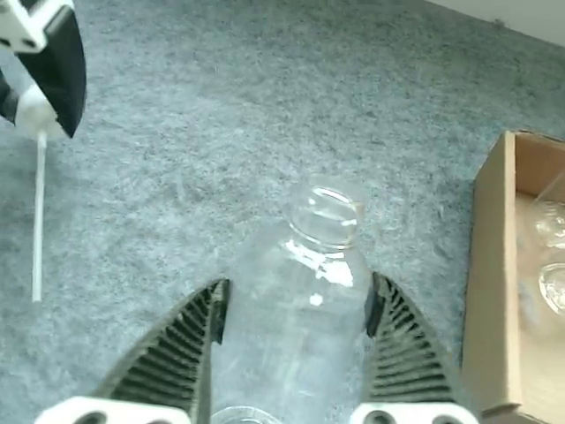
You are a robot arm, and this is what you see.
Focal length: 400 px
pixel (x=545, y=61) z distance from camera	13.7 in
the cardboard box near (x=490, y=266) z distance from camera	7.5 in
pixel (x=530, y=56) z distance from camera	13.8 in
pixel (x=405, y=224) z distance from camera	9.2 in
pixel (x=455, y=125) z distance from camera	11.3 in
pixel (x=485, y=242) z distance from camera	8.0 in
